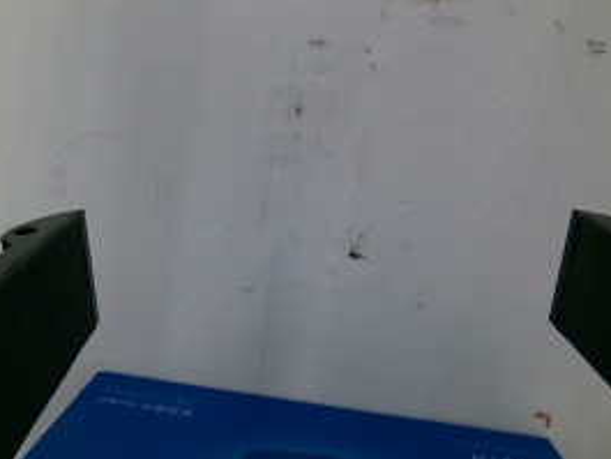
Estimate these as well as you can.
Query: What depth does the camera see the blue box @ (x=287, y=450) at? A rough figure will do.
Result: 9in.
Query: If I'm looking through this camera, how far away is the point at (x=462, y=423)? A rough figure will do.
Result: 11in.
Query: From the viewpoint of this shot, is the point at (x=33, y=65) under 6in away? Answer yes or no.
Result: No.
